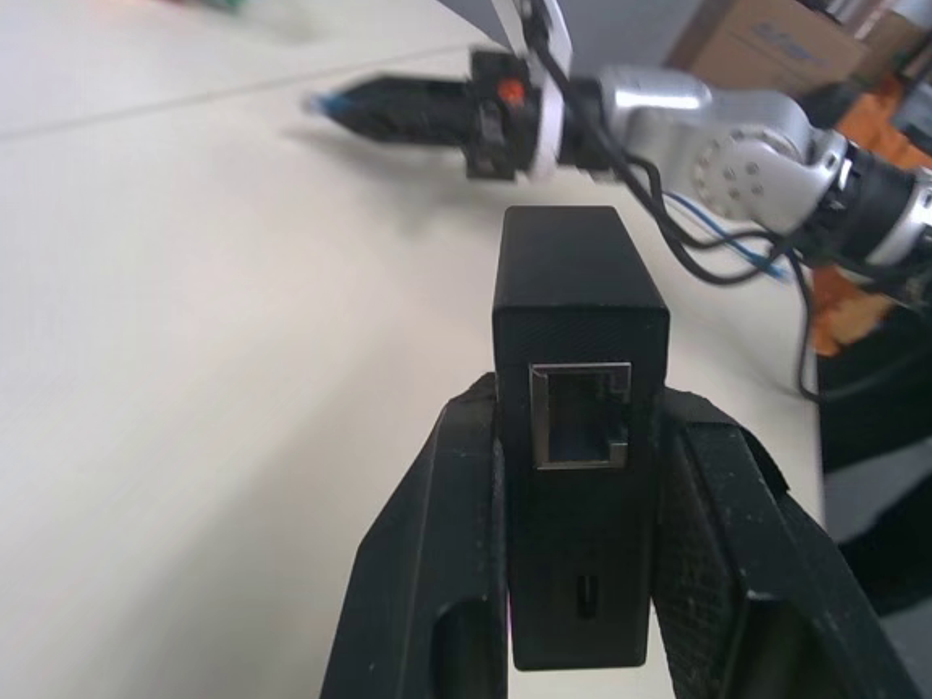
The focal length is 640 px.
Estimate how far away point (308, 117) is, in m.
0.356
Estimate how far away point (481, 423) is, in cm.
8.1
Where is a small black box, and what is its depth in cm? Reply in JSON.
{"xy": [580, 314], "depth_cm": 7.5}
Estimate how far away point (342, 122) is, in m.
0.339
